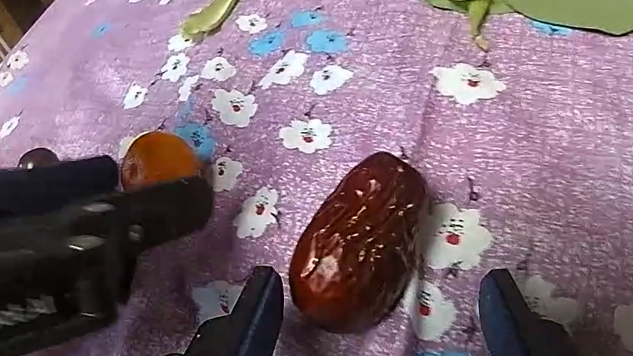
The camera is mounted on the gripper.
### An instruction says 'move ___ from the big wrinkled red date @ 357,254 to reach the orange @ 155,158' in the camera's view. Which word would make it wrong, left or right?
right

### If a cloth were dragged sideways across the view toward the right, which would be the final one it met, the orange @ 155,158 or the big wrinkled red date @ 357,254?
the big wrinkled red date

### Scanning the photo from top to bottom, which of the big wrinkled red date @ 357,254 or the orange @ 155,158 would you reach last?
the big wrinkled red date

